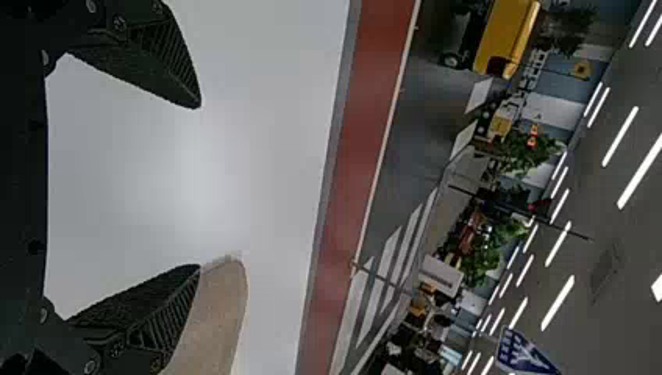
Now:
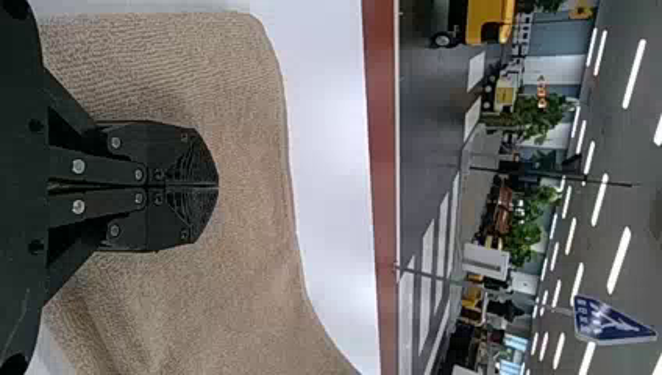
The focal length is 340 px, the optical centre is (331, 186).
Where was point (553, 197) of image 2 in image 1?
[520, 231]
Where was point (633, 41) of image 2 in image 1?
[627, 106]
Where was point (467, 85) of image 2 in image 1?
[466, 106]
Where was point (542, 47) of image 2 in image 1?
[548, 87]
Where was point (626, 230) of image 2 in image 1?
[571, 278]
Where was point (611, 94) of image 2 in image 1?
[595, 150]
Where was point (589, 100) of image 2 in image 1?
[576, 149]
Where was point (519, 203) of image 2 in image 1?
[487, 229]
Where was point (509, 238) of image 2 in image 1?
[469, 259]
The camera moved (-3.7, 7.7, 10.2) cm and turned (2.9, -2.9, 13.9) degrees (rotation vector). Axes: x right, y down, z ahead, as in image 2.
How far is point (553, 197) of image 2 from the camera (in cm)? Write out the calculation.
Same point in image 1: (520, 231)
Lens distortion: small
Without the rotation = (520, 231) rotated by (-2.9, 2.9, -13.9) degrees = (552, 199)
Shift in y = 199 - 197 = 2 px, too small to triangulate
Depth ≈ 1237.6 cm
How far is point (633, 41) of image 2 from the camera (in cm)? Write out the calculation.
Same point in image 1: (627, 106)
Lens distortion: small
Without the rotation = (627, 106) rotated by (-2.9, 2.9, -13.9) degrees = (626, 48)
Shift in x = 626 - 633 = -7 px, too small to triangulate
Depth ≈ 698.5 cm
